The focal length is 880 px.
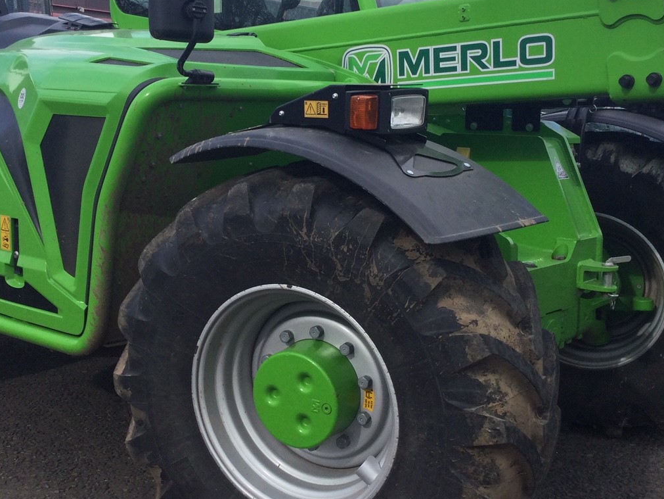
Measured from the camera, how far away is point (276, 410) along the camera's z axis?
254 cm

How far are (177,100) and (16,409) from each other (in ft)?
6.62

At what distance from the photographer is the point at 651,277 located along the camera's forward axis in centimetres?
377

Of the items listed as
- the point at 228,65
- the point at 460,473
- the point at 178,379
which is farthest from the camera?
the point at 228,65

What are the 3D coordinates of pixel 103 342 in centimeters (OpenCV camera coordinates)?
(-81, 33, 308)

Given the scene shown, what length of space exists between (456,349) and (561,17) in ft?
4.21

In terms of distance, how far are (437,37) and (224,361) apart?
137 cm

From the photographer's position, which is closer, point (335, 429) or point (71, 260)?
point (335, 429)

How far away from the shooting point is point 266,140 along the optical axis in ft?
7.94

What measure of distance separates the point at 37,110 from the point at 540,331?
1.91 metres

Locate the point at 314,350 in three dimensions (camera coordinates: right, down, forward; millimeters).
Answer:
(-51, 284, 2493)

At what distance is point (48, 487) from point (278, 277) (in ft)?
4.91

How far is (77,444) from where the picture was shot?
11.9ft

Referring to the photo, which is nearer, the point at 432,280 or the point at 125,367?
the point at 432,280

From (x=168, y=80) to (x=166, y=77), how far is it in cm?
11

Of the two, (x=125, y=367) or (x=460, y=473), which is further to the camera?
(x=125, y=367)

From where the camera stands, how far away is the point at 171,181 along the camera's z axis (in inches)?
115

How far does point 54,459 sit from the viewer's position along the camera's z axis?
351cm

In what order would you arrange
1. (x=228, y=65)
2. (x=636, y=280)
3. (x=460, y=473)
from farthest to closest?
(x=636, y=280) → (x=228, y=65) → (x=460, y=473)

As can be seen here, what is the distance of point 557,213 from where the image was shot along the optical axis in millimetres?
3260

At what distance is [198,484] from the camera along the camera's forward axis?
2.59m

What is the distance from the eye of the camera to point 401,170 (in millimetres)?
2336

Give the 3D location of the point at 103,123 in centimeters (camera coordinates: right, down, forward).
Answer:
(-76, -42, 288)
